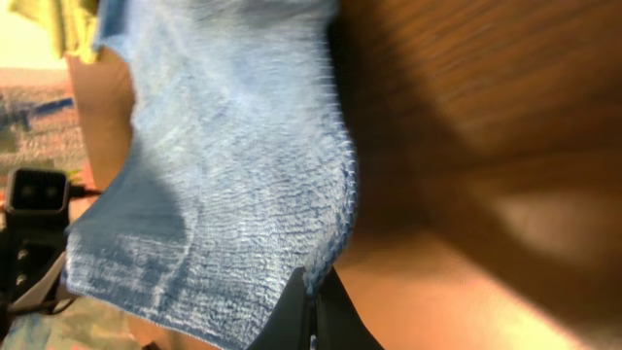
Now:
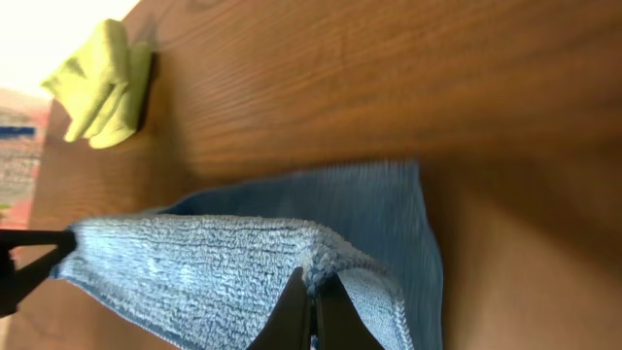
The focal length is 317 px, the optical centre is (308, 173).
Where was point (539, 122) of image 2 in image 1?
out of view
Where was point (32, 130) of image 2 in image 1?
[70, 100]
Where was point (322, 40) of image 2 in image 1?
out of view
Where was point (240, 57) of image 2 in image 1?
out of view
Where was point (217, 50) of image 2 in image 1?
out of view
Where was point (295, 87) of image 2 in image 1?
out of view
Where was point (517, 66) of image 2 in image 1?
out of view
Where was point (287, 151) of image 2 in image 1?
out of view
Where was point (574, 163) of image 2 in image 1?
out of view
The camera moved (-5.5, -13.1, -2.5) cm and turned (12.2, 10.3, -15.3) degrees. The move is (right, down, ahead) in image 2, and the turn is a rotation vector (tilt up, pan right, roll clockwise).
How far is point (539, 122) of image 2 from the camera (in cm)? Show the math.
Same point in image 1: out of view, so can't triangulate
Depth ~ 13.6 cm
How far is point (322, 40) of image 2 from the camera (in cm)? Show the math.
Same point in image 1: out of view, so can't triangulate
Depth ~ 22.7 cm
